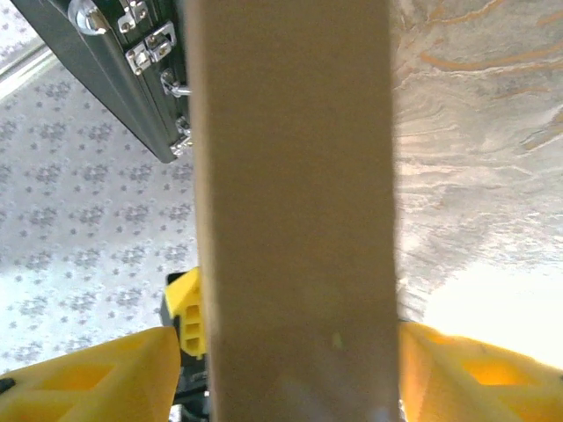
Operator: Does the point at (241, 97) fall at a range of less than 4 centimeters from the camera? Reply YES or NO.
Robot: NO
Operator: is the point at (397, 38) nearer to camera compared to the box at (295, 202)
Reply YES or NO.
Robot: NO
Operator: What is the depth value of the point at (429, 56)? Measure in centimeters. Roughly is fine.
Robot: 12
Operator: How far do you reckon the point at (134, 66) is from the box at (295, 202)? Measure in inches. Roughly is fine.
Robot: 9
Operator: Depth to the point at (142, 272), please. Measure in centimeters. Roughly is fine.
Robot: 71
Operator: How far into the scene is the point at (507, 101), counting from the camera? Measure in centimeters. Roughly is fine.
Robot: 11
